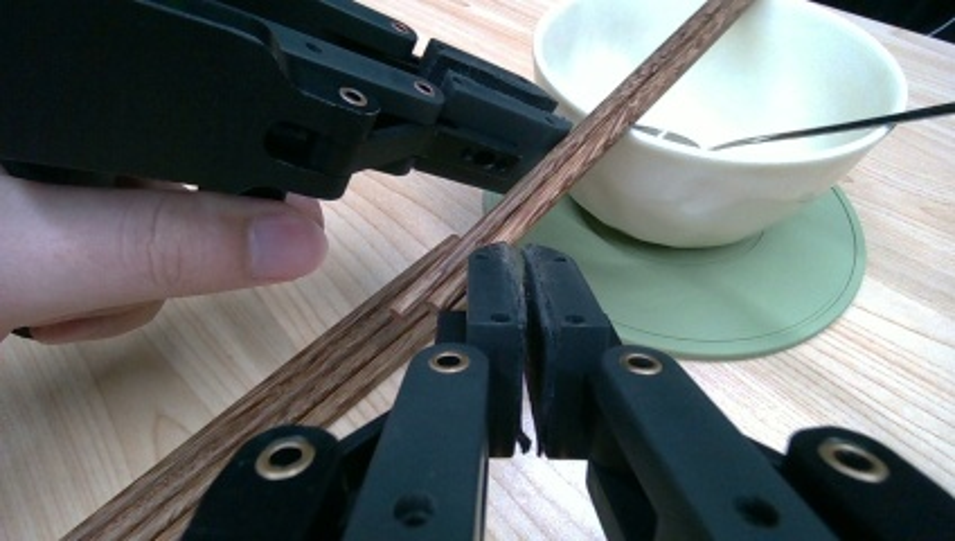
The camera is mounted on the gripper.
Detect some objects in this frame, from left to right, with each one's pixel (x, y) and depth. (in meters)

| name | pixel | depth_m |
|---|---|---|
| metal spoon | [672, 136] | 0.211 |
| green round coaster | [775, 289] | 0.184 |
| white bowl | [784, 64] | 0.197 |

